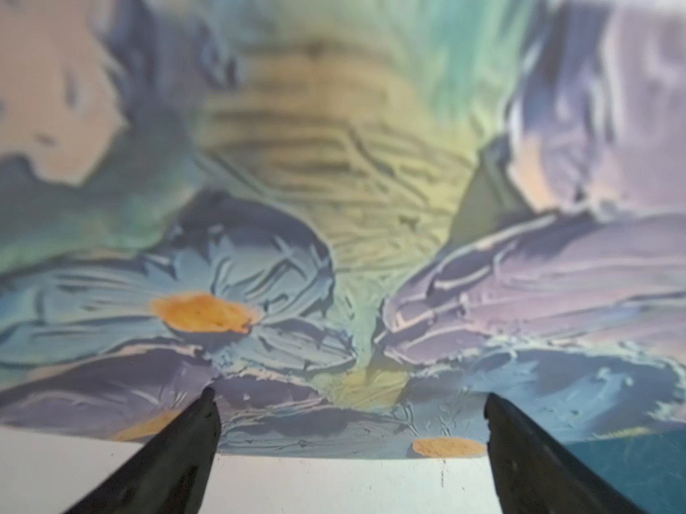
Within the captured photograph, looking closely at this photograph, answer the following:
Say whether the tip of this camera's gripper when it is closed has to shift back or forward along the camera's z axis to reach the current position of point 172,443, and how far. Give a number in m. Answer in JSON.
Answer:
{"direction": "back", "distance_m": 0.020}

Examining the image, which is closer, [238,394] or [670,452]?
[238,394]

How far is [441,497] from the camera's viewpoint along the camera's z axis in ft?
0.72

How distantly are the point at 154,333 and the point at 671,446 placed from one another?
0.40 meters

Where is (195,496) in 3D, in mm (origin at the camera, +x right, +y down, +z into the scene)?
(-43, 66, 86)

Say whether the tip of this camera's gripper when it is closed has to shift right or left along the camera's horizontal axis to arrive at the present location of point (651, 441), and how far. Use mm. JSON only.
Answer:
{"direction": "right", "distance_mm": 269}

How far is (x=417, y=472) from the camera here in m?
0.23

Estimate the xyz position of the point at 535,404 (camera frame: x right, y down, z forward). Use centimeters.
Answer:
(6.9, 4.9, 10.2)

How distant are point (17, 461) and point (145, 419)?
7.75 inches

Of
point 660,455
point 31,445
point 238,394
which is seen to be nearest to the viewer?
point 238,394

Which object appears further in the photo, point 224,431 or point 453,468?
point 453,468

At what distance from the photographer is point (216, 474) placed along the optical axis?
217 mm

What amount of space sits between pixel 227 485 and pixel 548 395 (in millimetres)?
224

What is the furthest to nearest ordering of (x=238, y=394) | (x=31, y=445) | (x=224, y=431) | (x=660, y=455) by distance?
(x=660, y=455) > (x=31, y=445) > (x=224, y=431) > (x=238, y=394)

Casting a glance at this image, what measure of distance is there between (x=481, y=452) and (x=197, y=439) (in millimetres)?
135

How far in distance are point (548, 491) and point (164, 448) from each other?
3.65 inches

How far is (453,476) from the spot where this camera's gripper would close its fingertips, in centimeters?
19.5

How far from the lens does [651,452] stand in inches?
9.63

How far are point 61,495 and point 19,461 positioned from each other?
0.134 ft

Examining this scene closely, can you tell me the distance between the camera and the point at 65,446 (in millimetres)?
218

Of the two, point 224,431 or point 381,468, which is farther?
point 381,468

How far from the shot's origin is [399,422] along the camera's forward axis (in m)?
0.12

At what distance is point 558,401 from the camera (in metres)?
0.10

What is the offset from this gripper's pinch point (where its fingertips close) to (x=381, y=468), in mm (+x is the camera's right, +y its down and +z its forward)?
(29, 106, 131)

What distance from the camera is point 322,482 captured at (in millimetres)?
220

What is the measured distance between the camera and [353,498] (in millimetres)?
217

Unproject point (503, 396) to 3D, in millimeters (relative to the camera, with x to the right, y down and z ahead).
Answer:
(56, 45, 99)
